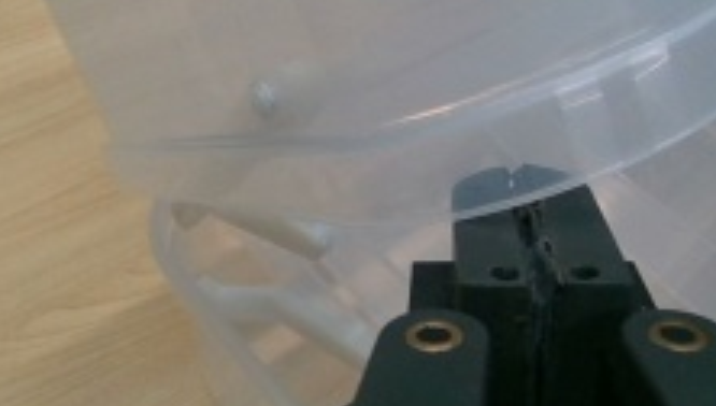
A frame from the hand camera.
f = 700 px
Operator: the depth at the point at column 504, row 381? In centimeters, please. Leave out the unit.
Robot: 7.9
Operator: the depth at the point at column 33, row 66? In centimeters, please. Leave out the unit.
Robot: 40.4
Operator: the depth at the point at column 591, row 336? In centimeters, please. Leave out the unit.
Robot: 7.7
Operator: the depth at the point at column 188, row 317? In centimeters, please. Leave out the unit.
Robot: 31.6
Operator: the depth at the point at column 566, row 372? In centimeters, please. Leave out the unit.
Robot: 7.9
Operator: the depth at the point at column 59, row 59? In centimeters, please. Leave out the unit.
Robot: 41.0
